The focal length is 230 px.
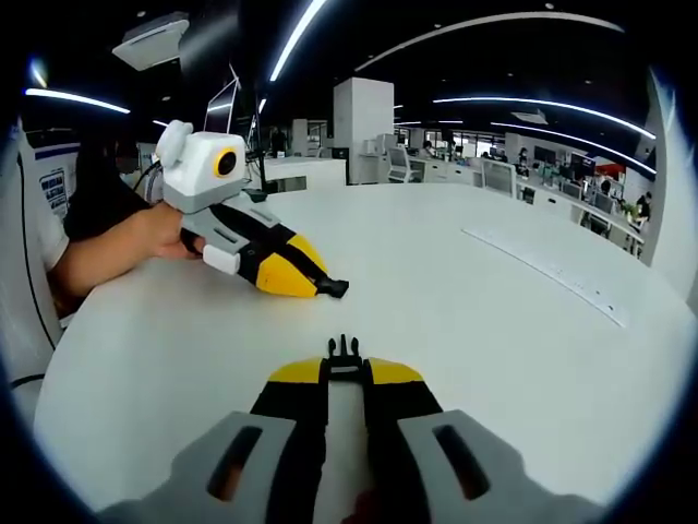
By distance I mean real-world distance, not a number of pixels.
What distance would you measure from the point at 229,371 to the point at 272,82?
575.3 cm

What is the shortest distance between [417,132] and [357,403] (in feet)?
20.465

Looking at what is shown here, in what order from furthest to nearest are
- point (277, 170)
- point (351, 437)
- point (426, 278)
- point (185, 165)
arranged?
point (277, 170) > point (426, 278) > point (185, 165) > point (351, 437)

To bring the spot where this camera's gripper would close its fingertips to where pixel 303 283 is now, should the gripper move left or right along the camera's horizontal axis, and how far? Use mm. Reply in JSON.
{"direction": "left", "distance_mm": 49}

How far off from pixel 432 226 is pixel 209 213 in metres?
0.318

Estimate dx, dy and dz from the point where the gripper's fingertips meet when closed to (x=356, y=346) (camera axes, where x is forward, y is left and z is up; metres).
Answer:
(0.013, 0.007, 0.000)

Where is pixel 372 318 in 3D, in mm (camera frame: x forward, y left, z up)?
(171, -18, -44)

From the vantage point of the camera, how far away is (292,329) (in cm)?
16.1

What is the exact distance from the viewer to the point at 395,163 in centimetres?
334.5

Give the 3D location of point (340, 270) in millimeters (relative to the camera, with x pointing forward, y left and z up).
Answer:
(237, 8, -10)

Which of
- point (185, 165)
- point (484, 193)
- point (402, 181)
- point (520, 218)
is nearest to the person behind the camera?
point (185, 165)

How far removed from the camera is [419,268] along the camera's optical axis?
239mm

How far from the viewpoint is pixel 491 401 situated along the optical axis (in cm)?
9.7

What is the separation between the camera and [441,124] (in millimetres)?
4883

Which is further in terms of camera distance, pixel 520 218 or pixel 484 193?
pixel 484 193

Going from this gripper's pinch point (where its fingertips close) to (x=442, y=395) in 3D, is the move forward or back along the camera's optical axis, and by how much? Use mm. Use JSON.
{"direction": "back", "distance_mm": 20}

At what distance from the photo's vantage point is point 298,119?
4.966 m

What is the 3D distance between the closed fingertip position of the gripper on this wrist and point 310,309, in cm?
7.1

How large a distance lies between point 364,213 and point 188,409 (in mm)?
391

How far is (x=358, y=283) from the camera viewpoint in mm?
214

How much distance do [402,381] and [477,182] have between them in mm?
2722

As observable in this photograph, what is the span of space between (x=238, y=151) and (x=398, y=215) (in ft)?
0.988

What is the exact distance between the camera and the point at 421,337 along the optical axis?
15.1 centimetres

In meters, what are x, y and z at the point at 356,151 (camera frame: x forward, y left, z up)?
(4.413, -0.151, 2.275)

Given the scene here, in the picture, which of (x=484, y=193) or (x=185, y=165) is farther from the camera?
(x=484, y=193)

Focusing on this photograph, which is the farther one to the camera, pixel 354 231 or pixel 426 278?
pixel 354 231

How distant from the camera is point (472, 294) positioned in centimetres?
19.3
